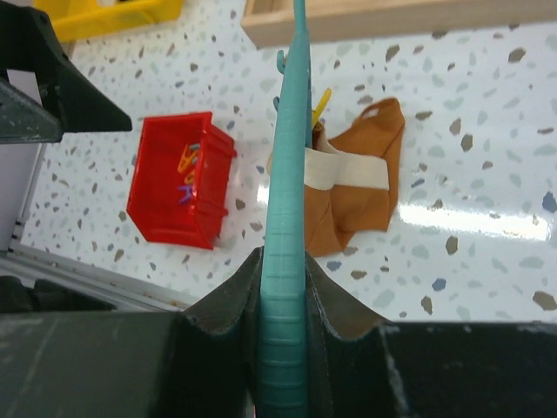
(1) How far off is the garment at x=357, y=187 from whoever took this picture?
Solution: Around 39.6 cm
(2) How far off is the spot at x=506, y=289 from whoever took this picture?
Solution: Around 35.2 cm
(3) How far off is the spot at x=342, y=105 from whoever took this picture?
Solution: Around 46.2 cm
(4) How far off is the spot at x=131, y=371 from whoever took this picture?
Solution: Around 3.1 cm
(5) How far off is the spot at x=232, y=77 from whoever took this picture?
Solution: Around 54.8 cm
